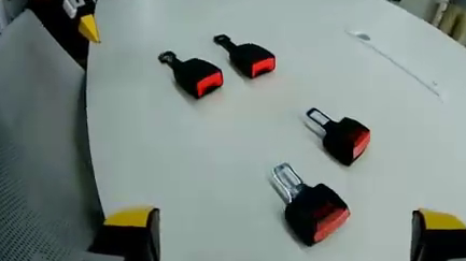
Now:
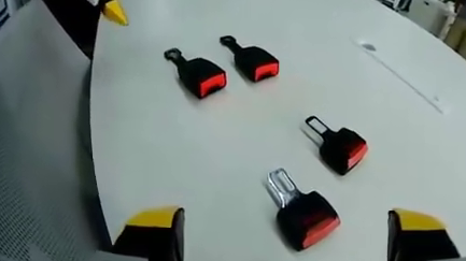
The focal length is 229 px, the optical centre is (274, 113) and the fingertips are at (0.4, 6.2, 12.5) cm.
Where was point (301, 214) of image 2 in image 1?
[310, 208]
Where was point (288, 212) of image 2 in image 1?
[295, 206]
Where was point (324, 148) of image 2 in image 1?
[327, 139]
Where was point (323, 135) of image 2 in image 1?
[325, 127]
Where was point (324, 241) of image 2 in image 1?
[335, 234]
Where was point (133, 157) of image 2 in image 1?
[134, 162]
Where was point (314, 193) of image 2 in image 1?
[321, 186]
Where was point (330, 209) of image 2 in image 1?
[339, 201]
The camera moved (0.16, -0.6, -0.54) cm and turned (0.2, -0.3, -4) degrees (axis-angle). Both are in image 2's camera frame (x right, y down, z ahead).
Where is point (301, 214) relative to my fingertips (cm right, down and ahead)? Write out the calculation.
Match in image 1: (310, 208)
Lens distortion: small
With the camera's turn undone = (310, 208) rotated by (-0.2, 0.3, 4) degrees = (305, 211)
Disparity in x = 305 − 301 = 4 px, too small to triangulate
Depth by eye ≈ 19.7 cm
Right of the camera ≈ 2.5 cm
Down from the camera ≈ 9.4 cm
Offset = (right, down, depth) − fingertips = (2.5, 9.4, 19.7) − (0.4, 6.2, 12.5) = (2.1, 3.2, 7.2) cm
Is that point where the fingertips would close? no
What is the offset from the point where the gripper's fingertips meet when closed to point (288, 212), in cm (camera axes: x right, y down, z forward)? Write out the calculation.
Match in image 1: (295, 206)
Lens distortion: small
With the camera's turn undone = (295, 206) rotated by (-0.2, 0.3, 4) degrees = (290, 208)
Disparity in y = 208 − 212 = -4 px, too small to triangulate
Depth by eye ≈ 20.1 cm
Right of the camera ≈ 1.3 cm
Down from the camera ≈ 9.3 cm
Offset = (right, down, depth) − fingertips = (1.3, 9.3, 20.1) − (0.4, 6.2, 12.5) = (0.9, 3.1, 7.6) cm
Is that point where the fingertips would close? no
